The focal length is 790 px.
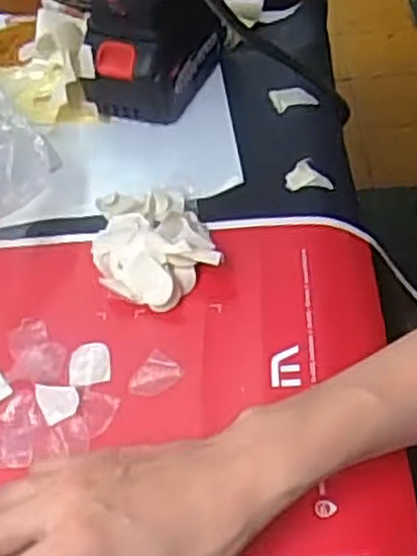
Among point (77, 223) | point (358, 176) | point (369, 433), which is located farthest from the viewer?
point (358, 176)

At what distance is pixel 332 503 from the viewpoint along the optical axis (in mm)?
384

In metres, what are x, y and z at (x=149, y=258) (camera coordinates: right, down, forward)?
(-0.035, -0.012, 0.475)

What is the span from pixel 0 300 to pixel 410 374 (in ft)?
0.867

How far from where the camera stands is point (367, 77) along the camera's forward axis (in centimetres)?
182.9

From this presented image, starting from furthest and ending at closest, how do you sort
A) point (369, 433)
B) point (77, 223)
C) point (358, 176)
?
point (358, 176) → point (77, 223) → point (369, 433)

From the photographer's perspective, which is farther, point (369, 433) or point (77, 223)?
point (77, 223)

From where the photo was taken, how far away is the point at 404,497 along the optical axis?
1.262ft

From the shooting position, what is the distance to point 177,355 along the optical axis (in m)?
0.457

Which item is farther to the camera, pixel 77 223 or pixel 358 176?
pixel 358 176

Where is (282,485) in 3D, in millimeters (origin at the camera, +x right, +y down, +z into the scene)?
(32, 90, 343)

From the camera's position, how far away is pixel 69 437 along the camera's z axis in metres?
0.431

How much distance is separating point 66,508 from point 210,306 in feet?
0.578

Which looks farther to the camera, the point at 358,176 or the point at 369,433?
the point at 358,176

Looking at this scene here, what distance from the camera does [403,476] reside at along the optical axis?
38.9cm

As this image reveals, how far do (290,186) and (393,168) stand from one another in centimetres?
109.4

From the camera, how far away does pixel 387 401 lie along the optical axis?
1.186ft

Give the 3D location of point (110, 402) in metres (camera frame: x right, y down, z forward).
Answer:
(-0.053, 0.068, 0.440)

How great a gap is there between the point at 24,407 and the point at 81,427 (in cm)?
3.7

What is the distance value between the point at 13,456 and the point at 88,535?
0.120 m

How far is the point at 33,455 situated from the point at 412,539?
0.658 ft

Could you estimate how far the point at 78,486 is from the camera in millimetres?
342

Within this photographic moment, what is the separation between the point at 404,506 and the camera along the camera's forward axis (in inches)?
15.08
